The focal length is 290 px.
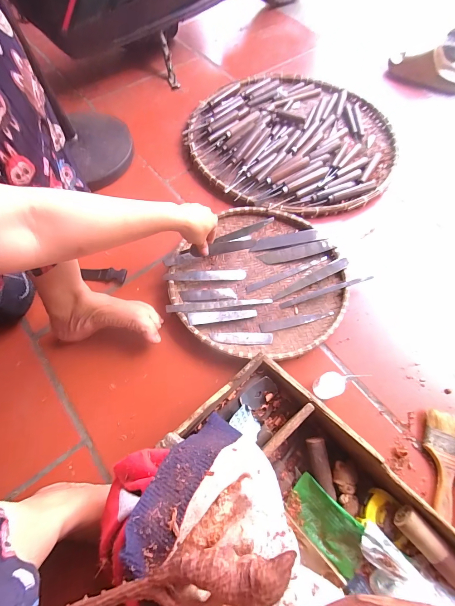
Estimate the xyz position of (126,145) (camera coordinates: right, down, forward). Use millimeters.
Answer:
(-234, -366, 672)

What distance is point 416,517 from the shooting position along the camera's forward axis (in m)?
0.33

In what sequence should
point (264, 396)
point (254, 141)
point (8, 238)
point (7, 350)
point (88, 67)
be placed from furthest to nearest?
point (88, 67) → point (254, 141) → point (7, 350) → point (264, 396) → point (8, 238)

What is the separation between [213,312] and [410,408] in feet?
1.20

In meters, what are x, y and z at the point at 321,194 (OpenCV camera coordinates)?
(0.212, -0.245, 0.650)

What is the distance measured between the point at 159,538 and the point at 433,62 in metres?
1.17

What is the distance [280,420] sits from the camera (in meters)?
0.43

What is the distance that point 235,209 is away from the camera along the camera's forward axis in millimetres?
632

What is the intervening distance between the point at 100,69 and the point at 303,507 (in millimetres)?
1221

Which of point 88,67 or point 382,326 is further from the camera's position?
point 88,67

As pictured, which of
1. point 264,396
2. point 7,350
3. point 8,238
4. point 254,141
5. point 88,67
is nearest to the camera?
point 8,238

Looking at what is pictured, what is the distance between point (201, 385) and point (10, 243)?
0.34 metres

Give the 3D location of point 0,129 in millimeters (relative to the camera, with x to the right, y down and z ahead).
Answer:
(-213, -163, 271)

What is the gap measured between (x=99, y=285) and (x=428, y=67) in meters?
1.02

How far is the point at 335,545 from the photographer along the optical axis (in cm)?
35.8

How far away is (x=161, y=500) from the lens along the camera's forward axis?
0.28m

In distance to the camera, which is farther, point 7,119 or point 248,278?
point 248,278

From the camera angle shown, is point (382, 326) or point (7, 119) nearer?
point (7, 119)

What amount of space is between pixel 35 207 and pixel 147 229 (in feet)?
0.46

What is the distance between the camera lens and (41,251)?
303 millimetres

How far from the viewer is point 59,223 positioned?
0.30m

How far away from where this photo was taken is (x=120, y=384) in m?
0.50

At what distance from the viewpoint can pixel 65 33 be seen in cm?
66.2
